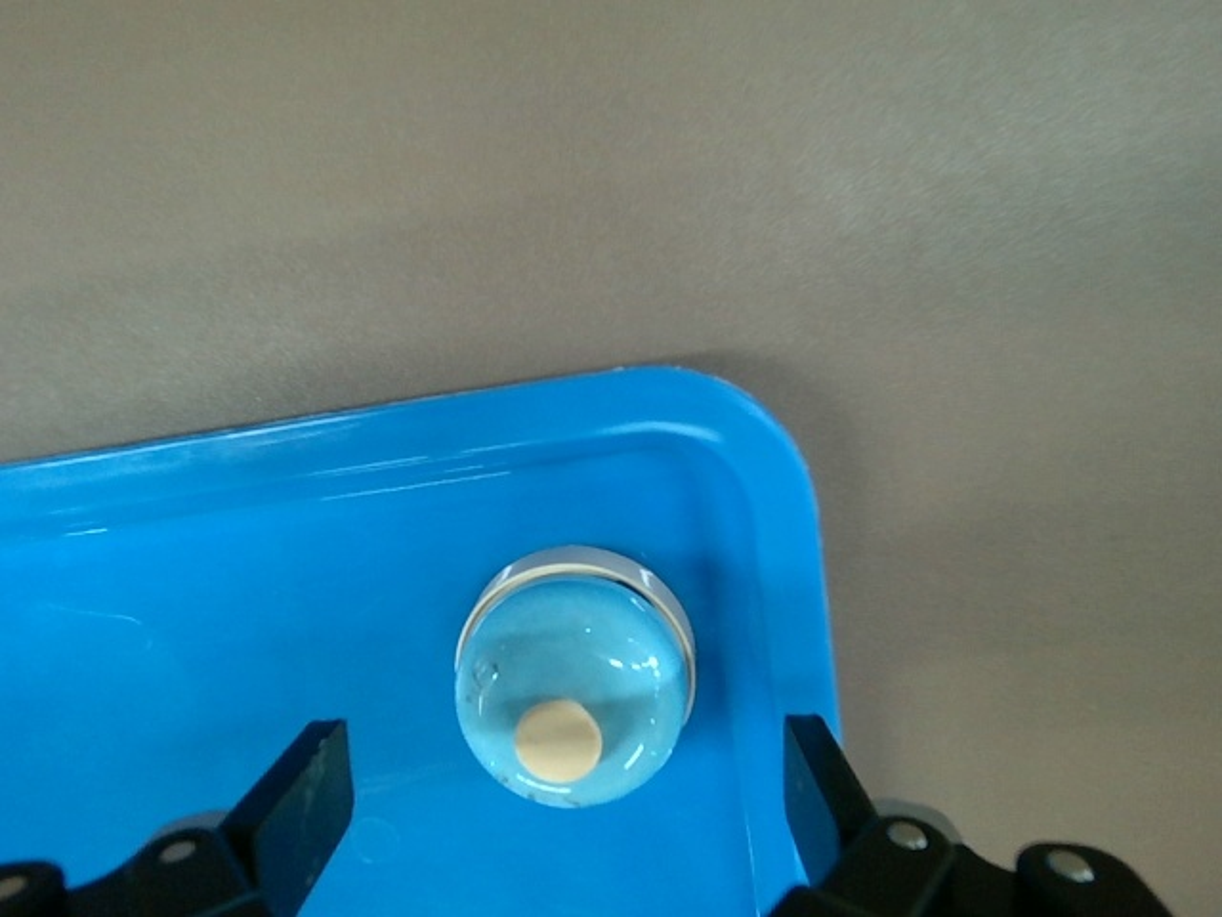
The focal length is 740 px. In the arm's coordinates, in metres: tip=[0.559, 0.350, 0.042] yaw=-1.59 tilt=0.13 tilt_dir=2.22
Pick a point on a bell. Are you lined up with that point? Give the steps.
Bell: pixel (573, 702)
Spot straight below the gripper: (567, 728)
Error right in the picture ~ 0.001 m
Error up in the picture ~ 0.005 m
Picture right, in the arm's axes = (cos(yaw), sin(yaw)) = (cos(-1.59), sin(-1.59)) = (-0.019, -1.000)
Picture up, in the arm's axes = (-sin(yaw), cos(yaw)) = (1.000, -0.019)
Move = error right * picture right + error up * picture up = 0.001 * (-0.019, -1.000) + 0.005 * (1.000, -0.019) = (0.005, -0.001) m
New position = tip + move = (0.559, 0.350) + (0.005, -0.001) = (0.564, 0.349) m
Distance to move = sqrt(0.005**2 + (-0.001)**2) = 0.005 m
Lined up (within 0.02 m)? 0.005 < 0.02, so yes
